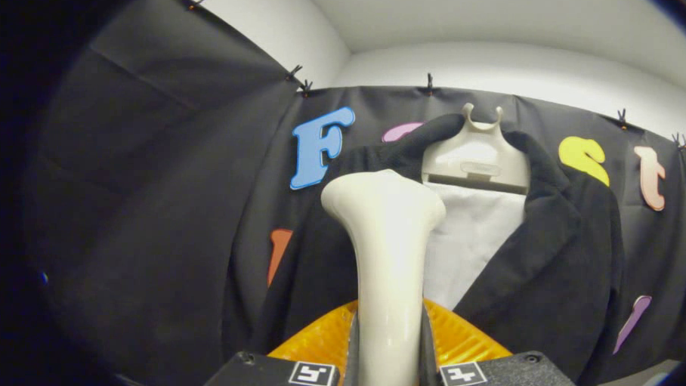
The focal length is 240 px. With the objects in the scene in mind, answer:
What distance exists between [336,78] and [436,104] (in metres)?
1.25

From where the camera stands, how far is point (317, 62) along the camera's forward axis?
1.58m

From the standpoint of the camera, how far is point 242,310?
2.413 feet

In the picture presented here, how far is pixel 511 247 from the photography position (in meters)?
0.17

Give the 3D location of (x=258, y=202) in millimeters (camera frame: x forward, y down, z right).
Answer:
(882, 35, -324)

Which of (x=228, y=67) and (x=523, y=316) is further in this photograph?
(x=228, y=67)

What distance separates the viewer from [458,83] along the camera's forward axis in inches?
45.14

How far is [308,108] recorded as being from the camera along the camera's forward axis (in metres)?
1.07

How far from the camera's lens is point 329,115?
0.96 meters

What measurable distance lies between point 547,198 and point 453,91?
818mm

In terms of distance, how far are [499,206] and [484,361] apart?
198 millimetres

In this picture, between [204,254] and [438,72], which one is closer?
[204,254]

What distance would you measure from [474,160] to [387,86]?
2.817ft

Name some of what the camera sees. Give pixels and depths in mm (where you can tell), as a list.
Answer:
- pale hanger (477,154)
- dark jacket (553,269): 150 mm
- white panel (468,245): 202 mm
- garment steamer (388,290): 111 mm

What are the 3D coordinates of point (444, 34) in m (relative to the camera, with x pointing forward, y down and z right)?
(1.363, -1.437, 0.680)

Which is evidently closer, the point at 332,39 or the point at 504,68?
the point at 504,68

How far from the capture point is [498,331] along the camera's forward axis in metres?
0.14

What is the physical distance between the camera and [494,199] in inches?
8.39
